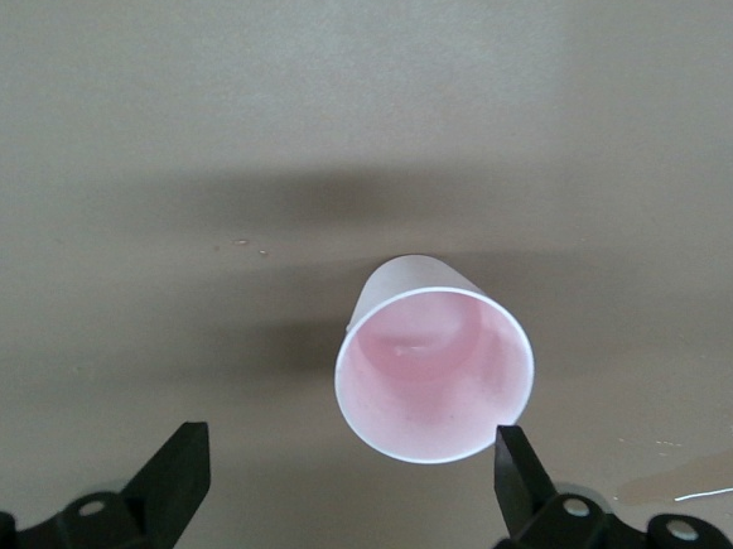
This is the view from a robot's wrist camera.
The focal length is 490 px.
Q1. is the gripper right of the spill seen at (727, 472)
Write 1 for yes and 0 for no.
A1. 0

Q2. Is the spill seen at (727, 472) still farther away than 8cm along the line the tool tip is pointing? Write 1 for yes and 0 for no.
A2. 1

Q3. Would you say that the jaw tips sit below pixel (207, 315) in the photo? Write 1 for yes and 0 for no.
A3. 1.

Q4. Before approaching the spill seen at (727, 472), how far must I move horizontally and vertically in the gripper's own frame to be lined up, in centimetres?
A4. Right 22.9cm, then down 9.2cm.

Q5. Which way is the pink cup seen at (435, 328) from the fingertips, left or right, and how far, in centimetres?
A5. Right 3.7cm.

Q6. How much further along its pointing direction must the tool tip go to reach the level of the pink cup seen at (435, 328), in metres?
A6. 0.100m.

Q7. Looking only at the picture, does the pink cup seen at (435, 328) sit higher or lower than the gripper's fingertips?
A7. Higher.

